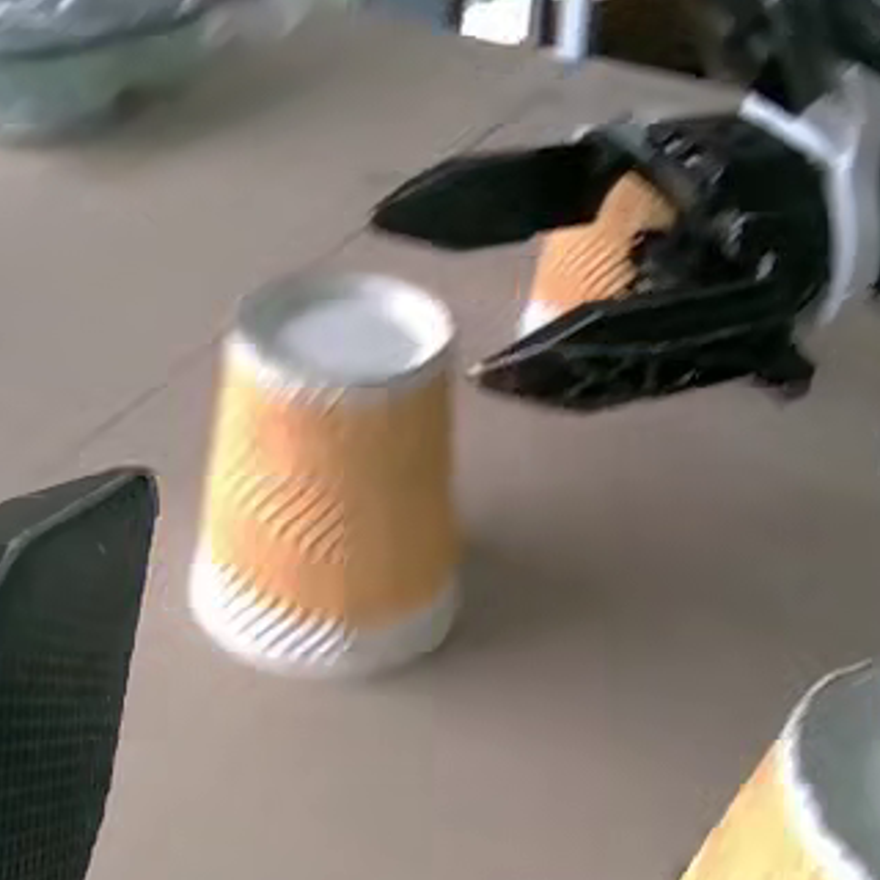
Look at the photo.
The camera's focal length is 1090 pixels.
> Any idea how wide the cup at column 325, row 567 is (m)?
0.060 meters or so.
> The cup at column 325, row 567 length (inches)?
I make the cup at column 325, row 567 about 3.9 inches.
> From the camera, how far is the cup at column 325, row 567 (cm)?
26.2 centimeters, roughly.
